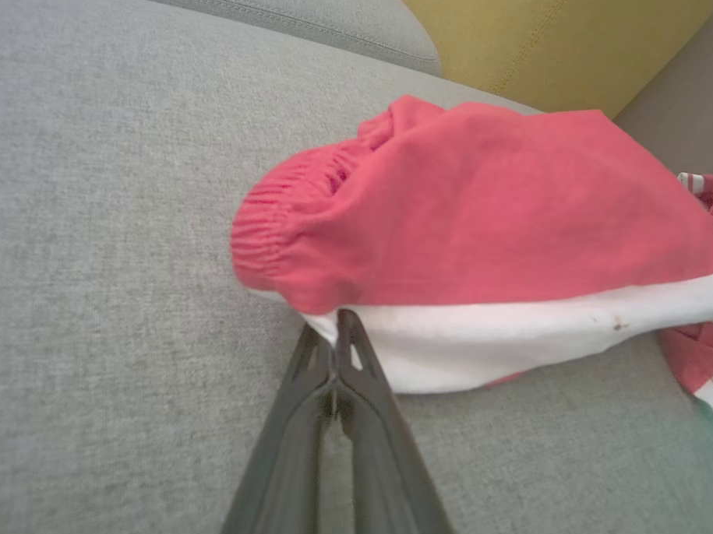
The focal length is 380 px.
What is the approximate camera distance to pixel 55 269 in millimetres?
97

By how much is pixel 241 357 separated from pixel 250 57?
0.633ft

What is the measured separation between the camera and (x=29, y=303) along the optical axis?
8.9 cm

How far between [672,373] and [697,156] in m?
0.618

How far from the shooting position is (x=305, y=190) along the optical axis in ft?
0.315

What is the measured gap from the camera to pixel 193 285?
0.366 ft

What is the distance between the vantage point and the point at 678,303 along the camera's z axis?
0.514 feet

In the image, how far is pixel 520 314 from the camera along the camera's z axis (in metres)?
0.125

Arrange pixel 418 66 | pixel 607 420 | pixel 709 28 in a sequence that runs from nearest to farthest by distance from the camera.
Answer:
pixel 607 420 < pixel 418 66 < pixel 709 28

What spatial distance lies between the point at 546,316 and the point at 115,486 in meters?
0.129

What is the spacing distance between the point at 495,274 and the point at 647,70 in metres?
0.707

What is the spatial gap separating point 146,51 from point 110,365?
16.6 centimetres

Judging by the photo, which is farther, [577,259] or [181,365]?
[577,259]

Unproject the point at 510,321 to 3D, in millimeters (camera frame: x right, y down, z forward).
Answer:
(48, 17, 122)

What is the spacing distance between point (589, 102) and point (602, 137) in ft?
1.616

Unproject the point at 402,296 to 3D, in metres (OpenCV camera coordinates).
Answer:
(0.013, 0.009, 0.112)

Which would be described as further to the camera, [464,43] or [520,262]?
[464,43]

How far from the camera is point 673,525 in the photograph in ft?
0.453

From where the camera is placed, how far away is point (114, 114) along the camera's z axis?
143mm

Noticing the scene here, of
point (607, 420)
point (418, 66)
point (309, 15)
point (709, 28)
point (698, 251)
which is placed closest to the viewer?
point (607, 420)

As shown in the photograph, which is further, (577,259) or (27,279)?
(577,259)

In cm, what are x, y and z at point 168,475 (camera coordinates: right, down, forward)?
(-4.3, 4.8, 8.1)

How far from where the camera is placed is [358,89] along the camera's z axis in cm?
25.0
